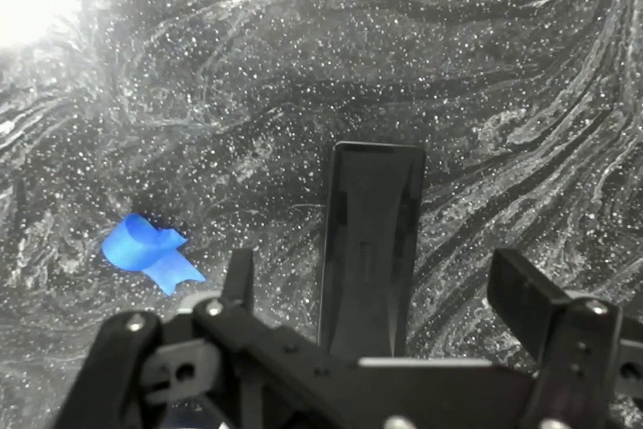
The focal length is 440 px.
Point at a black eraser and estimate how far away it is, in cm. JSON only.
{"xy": [372, 226], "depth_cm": 25.1}
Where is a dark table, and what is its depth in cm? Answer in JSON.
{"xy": [237, 108], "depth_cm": 24.5}
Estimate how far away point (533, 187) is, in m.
0.247
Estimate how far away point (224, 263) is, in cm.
25.9
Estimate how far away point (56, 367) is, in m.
0.274
